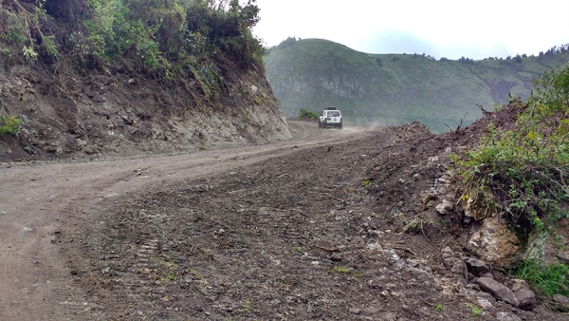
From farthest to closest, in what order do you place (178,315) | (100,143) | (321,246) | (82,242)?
(100,143), (321,246), (82,242), (178,315)

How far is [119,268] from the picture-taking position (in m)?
4.07

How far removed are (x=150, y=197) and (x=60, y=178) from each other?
2170mm

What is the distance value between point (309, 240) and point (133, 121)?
9.31 m

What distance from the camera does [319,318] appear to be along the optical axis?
3711 millimetres

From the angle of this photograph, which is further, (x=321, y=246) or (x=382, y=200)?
(x=382, y=200)

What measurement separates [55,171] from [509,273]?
8.42 m

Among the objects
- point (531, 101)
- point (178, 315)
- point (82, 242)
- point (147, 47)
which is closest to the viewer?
point (178, 315)

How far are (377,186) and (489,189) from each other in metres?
2.76

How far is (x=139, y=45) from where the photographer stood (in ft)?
46.5

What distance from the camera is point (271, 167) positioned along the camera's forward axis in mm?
9664

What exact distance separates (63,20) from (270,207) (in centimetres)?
1084

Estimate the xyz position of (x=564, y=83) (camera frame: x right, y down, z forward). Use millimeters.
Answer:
(4963, -1369, 6461)

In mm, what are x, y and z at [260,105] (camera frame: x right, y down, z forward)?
(-1366, -3081, 20609)

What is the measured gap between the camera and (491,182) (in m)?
5.34

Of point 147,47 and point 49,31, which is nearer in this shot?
point 49,31

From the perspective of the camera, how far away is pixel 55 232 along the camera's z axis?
15.5ft

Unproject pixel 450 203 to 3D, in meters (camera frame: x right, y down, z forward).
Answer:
(2.64, 0.69, 5.80)

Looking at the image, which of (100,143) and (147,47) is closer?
(100,143)

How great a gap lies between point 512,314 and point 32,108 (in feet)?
38.7

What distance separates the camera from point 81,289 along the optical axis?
11.8 feet

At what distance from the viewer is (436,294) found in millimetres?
4375

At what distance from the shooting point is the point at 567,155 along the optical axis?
504 cm
